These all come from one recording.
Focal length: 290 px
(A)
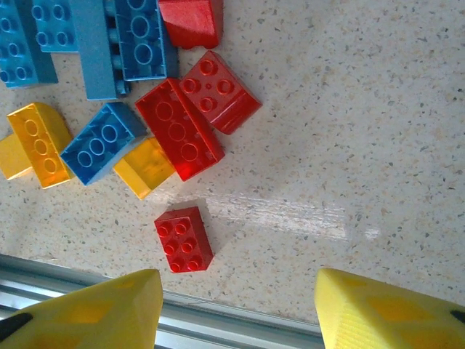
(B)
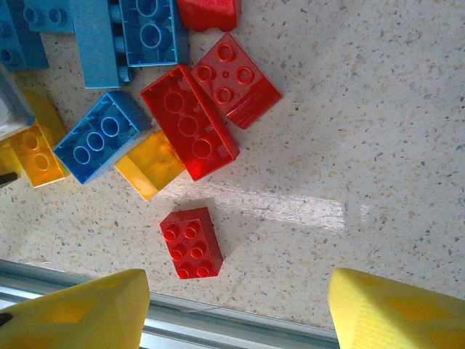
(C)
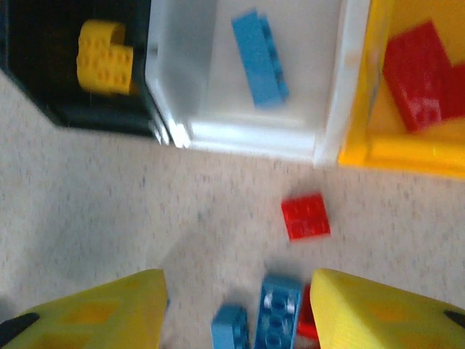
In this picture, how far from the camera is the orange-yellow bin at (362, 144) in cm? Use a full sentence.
Judging by eye, the orange-yellow bin at (362, 144) is 17.1 cm from the camera.

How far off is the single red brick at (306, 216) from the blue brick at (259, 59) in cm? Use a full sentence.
The single red brick at (306, 216) lies at a distance from the blue brick at (259, 59) of about 11.9 cm.

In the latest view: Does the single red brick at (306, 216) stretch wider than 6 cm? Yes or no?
no

